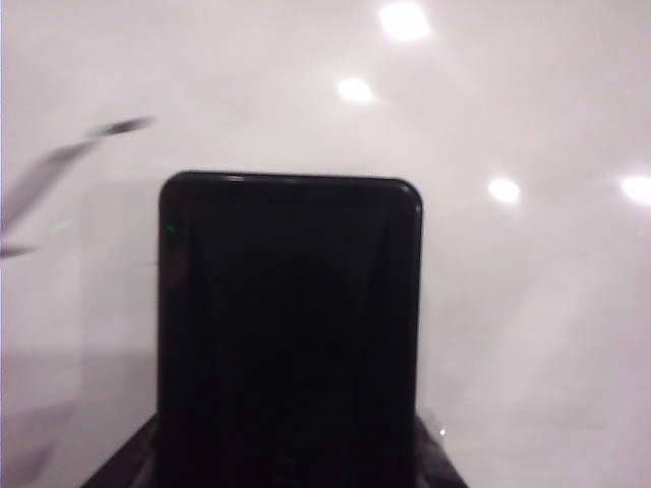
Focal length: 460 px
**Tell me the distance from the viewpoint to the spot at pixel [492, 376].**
Estimated at 0.121 m.

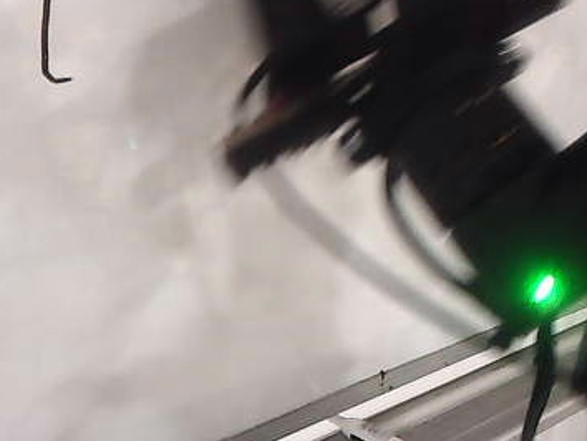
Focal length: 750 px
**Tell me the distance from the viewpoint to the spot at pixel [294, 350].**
Estimated at 0.473 m.

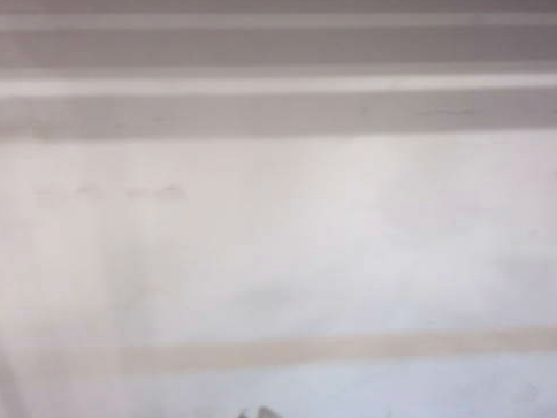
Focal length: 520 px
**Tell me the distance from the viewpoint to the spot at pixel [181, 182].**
Estimated at 0.547 m.

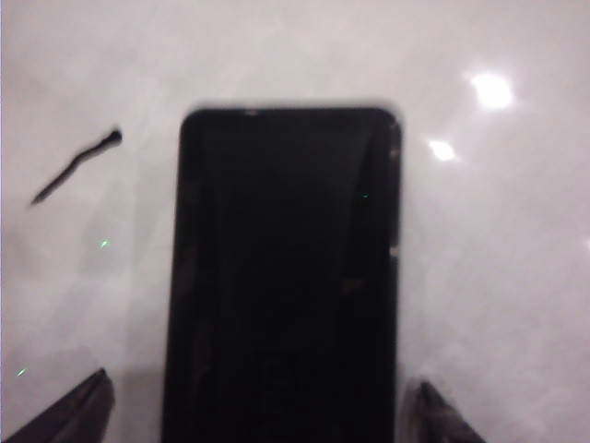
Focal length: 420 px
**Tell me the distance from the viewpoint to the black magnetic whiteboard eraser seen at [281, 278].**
Estimated at 0.107 m.

